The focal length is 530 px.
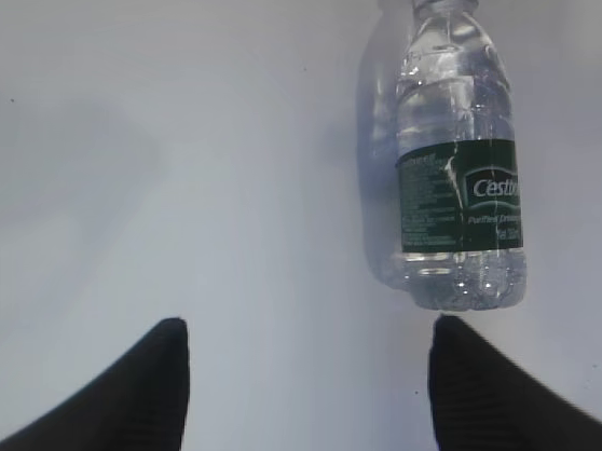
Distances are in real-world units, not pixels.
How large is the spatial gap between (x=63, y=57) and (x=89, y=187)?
0.244 feet

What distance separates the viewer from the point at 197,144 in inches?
11.96

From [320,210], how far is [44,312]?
6.47 inches

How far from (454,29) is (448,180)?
0.262 feet

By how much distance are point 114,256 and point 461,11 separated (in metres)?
0.23

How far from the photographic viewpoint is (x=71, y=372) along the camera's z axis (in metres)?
0.30

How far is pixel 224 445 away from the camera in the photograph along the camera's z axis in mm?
304

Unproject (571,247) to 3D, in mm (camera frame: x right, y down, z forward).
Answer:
(160, 13, 318)

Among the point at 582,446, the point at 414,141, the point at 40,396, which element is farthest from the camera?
the point at 40,396

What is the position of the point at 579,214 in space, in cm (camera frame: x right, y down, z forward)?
(16.6, -0.7, 31.9)

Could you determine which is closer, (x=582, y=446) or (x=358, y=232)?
(x=582, y=446)

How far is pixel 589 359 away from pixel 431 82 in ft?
0.63

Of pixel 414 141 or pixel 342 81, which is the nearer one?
pixel 414 141

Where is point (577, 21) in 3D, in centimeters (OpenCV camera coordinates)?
(16.6, -12.3, 32.0)

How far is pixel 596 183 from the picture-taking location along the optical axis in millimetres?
320

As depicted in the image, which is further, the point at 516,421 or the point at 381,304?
the point at 381,304

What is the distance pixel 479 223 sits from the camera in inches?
10.09

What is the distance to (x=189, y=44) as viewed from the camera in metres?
0.30

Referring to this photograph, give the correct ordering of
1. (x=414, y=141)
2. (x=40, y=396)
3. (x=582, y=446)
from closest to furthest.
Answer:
(x=582, y=446) → (x=414, y=141) → (x=40, y=396)

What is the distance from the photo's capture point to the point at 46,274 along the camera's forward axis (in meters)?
0.30

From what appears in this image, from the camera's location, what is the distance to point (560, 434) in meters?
0.07

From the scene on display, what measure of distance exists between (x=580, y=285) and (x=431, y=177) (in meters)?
0.13

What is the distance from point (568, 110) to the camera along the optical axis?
31.9 centimetres
